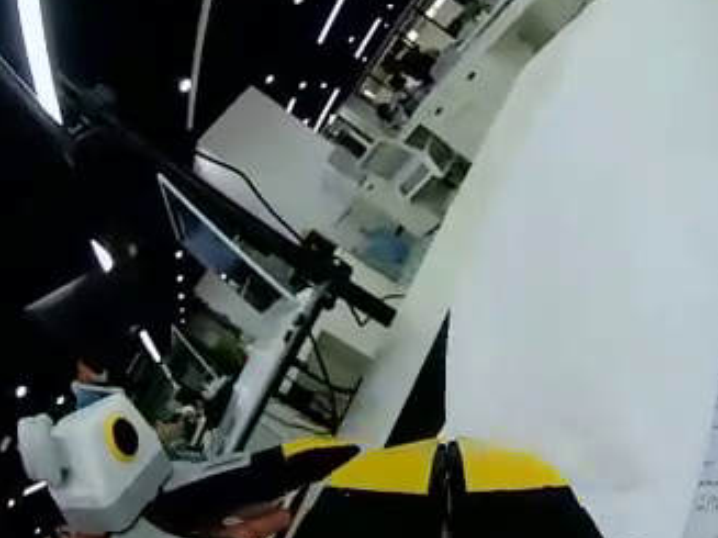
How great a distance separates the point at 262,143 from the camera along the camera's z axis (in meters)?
4.698

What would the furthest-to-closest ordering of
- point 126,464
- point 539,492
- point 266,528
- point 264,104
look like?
1. point 264,104
2. point 266,528
3. point 126,464
4. point 539,492

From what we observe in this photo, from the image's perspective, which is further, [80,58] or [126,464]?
[80,58]

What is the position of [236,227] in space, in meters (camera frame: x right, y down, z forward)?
(-0.191, -0.062, 0.701)

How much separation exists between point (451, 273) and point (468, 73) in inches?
90.27

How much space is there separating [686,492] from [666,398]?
4.6cm

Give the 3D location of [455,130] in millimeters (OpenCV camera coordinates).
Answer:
(598, -876, 2801)

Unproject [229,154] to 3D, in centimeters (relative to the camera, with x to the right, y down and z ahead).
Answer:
(-138.0, -116.2, 463.7)

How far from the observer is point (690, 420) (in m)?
0.147

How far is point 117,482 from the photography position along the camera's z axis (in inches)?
8.50

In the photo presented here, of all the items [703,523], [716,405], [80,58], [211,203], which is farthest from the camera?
[80,58]

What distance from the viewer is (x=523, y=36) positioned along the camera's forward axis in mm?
2589

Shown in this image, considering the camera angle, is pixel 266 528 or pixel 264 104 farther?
pixel 264 104

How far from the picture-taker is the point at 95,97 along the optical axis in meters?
0.685

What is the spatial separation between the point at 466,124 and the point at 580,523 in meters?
2.871

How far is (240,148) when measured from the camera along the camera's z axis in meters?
4.660

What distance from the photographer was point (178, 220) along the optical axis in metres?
0.693

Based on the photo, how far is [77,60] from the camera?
264.4 centimetres

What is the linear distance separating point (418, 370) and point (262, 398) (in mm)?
200

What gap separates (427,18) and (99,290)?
16.205ft

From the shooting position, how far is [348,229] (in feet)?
14.428

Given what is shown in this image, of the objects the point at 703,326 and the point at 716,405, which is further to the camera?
the point at 703,326

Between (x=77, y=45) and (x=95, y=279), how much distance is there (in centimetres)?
196.6
